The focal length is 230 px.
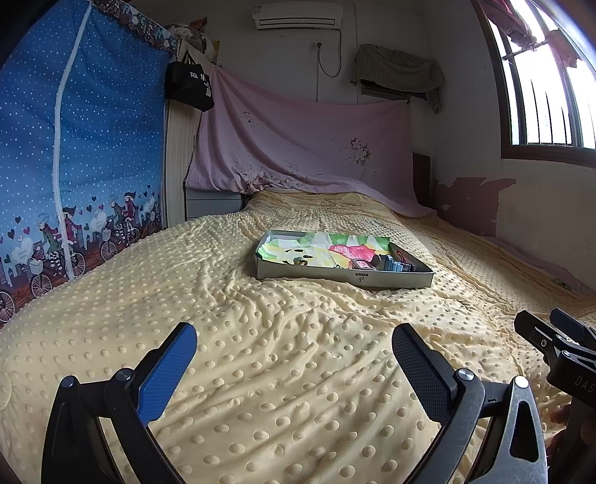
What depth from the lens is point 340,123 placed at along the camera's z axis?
67.30 inches

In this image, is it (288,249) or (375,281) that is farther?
(288,249)

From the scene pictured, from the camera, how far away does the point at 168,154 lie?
1.256 metres

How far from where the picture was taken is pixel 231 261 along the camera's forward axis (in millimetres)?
462

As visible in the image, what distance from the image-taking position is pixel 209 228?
0.658 metres

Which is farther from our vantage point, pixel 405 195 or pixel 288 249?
pixel 405 195

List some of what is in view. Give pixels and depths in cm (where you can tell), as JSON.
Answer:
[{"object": "blue fabric wardrobe", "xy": [70, 164]}, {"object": "pink cloth", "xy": [298, 145], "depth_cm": 173.8}, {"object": "shallow grey box", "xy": [375, 279], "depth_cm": 40.0}, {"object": "yellow blanket", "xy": [260, 355], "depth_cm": 22.3}, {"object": "grey-blue watch band", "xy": [394, 264]}]

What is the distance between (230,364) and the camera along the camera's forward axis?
20.4cm

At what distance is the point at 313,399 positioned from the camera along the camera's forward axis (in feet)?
0.547

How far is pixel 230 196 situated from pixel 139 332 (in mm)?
1379

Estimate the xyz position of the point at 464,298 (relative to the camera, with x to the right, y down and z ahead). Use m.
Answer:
(0.334, 0.107, 0.371)

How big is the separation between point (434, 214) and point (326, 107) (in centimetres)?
119.5

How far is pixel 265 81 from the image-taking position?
5.471 feet

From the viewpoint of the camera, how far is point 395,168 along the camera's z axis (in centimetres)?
172.7

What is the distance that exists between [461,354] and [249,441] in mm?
269

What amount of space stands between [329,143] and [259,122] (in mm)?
583

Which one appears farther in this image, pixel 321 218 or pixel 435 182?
pixel 435 182

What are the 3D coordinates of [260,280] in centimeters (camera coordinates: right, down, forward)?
(-6.4, 6.5, 39.5)
